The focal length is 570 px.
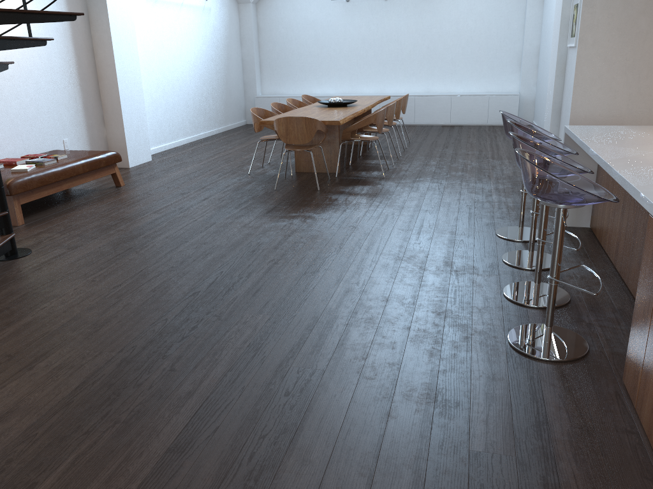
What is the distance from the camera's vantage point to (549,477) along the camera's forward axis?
6.72 feet

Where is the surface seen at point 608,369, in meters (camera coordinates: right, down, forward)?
(1.36, 0.60, 2.72)

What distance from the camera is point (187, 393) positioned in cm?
262

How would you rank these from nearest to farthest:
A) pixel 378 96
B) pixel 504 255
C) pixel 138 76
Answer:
pixel 504 255, pixel 138 76, pixel 378 96

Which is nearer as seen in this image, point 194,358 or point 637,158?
point 194,358

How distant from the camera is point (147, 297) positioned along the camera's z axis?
3695mm

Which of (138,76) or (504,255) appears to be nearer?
(504,255)

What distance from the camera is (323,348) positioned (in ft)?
9.81

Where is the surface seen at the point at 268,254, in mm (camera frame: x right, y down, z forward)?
(-457, 77, 4425)

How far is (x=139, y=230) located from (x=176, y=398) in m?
2.87

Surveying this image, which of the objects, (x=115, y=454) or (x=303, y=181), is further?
(x=303, y=181)

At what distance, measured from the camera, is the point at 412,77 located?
1201 cm

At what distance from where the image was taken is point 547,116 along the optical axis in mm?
6836

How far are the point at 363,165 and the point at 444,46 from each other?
207 inches

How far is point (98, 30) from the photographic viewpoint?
24.8ft

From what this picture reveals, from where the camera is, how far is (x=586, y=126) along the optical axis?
4.61 m

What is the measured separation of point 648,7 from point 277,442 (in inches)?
214

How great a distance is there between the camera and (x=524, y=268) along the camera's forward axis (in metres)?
3.98

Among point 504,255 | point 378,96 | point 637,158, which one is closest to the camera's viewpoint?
point 637,158

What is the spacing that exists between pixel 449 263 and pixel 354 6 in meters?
9.28

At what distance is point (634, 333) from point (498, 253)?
188 cm

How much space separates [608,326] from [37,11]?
4630 millimetres

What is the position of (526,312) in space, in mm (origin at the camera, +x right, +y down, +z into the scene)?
(1176, 403, 3326)
